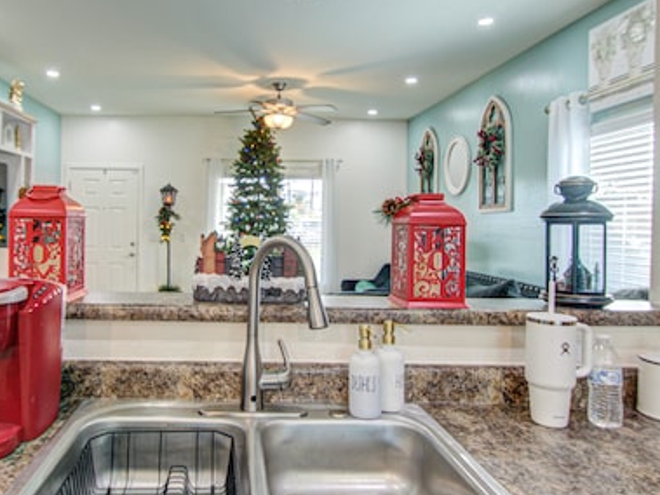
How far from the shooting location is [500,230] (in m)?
4.25

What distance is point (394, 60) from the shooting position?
401cm

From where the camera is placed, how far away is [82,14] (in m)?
3.09

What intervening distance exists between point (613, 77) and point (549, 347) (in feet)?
7.96

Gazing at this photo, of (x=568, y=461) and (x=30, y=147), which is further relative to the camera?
(x=30, y=147)

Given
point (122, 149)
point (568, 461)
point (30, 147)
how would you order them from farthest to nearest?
1. point (122, 149)
2. point (30, 147)
3. point (568, 461)

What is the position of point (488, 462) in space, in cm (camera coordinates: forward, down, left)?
(90, 37, -27)

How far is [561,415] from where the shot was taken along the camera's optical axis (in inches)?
41.6

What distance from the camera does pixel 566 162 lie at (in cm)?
313

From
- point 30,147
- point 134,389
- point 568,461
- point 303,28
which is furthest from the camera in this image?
point 30,147

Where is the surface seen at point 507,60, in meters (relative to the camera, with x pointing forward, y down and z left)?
(4.00, -1.53, -1.44)

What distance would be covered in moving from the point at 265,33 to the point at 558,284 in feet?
9.35

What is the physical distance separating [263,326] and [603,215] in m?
0.87

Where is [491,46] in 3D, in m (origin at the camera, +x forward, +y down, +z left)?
(3.68, -1.52, -1.21)

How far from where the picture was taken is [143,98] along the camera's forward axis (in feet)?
17.4

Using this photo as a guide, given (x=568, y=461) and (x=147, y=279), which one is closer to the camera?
(x=568, y=461)

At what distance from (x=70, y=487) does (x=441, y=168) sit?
194 inches

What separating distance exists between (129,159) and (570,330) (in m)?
6.15

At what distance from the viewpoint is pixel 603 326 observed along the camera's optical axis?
4.01ft

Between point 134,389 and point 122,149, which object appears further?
point 122,149

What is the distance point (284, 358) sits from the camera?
43.0 inches

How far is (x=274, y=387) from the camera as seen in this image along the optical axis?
3.63 feet

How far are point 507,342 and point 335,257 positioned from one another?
518 centimetres
